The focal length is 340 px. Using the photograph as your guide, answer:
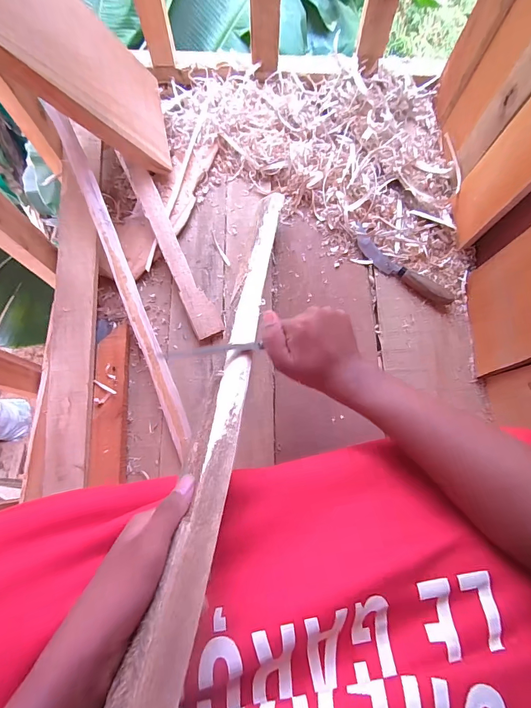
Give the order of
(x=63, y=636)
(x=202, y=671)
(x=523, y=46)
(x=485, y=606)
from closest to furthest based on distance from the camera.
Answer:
(x=63, y=636) < (x=202, y=671) < (x=485, y=606) < (x=523, y=46)

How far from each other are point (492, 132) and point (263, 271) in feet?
1.40

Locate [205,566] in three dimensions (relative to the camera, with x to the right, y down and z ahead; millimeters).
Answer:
(-44, 156, 249)

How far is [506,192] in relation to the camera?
499 mm

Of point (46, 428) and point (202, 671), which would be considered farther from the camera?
point (46, 428)

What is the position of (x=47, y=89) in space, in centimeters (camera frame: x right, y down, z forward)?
(-27.8, -33.7, 43.4)

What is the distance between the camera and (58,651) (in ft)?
0.72

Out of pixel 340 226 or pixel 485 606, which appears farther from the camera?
pixel 340 226

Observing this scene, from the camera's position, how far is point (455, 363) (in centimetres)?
56.3

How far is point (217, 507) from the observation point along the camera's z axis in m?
0.28

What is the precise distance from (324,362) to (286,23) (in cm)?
149.1

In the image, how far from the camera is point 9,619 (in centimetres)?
27.0

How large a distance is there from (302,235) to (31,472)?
573 millimetres

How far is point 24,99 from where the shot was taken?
50.6 centimetres

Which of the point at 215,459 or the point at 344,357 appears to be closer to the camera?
the point at 215,459

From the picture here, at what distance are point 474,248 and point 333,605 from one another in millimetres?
585

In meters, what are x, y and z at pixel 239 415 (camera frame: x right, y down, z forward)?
(-0.025, 0.059, 0.327)

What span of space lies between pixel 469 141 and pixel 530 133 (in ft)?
0.48

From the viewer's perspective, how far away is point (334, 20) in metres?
1.34

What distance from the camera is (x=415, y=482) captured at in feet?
1.14

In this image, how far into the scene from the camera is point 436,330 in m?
0.58

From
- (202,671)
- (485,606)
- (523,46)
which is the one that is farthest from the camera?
(523,46)

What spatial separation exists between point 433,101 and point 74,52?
64.7cm
